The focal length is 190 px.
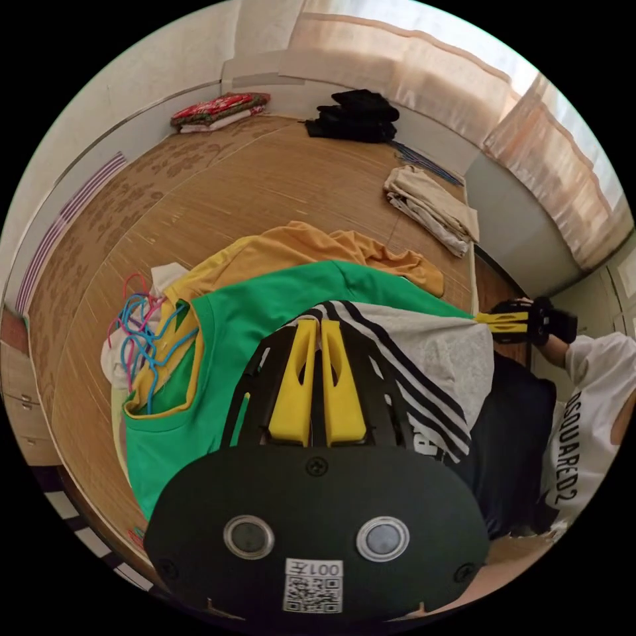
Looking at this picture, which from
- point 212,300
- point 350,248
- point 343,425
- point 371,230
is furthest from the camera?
point 371,230

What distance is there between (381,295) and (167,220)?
65.0cm

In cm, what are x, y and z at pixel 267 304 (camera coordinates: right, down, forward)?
(-7.9, -2.9, 27.0)

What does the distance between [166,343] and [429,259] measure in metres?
0.662

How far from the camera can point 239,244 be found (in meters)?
0.331

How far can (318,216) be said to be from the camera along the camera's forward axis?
0.466 meters

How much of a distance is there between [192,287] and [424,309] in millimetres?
438

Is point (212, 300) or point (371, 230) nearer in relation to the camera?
point (212, 300)

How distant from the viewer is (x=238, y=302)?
0.267 meters

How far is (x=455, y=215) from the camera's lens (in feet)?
1.550

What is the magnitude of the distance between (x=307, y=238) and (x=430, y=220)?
446 mm

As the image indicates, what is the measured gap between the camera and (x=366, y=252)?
1.228 feet

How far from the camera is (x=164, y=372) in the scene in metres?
0.234

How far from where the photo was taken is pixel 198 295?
27.1 centimetres

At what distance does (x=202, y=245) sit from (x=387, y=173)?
0.761m

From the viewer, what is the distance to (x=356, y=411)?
0.226 feet

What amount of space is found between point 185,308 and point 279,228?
0.229 m

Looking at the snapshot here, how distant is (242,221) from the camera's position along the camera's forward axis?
431 millimetres

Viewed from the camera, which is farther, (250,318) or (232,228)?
(232,228)

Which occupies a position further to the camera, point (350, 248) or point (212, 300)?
point (350, 248)

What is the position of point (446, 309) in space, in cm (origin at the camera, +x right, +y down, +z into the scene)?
(27.8, -3.1, 35.9)

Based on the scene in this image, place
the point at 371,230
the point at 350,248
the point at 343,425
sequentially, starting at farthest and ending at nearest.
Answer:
1. the point at 371,230
2. the point at 350,248
3. the point at 343,425

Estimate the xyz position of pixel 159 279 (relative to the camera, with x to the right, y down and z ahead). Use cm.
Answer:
(-33.0, -9.0, 29.1)
